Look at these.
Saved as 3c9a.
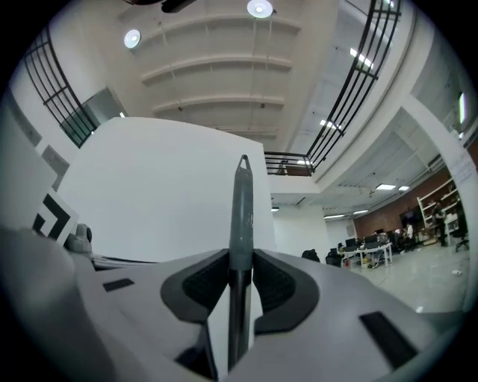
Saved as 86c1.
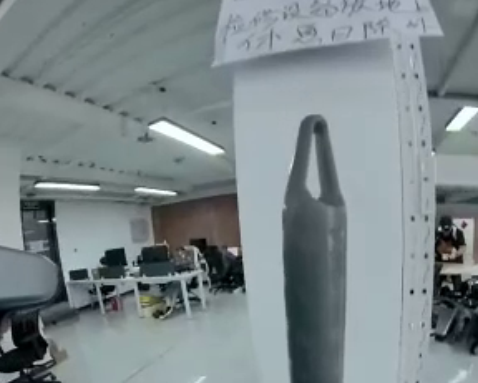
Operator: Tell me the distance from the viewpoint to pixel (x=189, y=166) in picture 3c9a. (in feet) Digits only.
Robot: 2.4
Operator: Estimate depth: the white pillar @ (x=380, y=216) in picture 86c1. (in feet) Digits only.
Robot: 0.9
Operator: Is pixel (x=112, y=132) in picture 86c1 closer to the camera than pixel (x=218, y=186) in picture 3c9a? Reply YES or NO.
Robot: NO
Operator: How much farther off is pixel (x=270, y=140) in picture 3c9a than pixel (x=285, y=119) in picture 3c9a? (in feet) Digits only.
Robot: 4.2
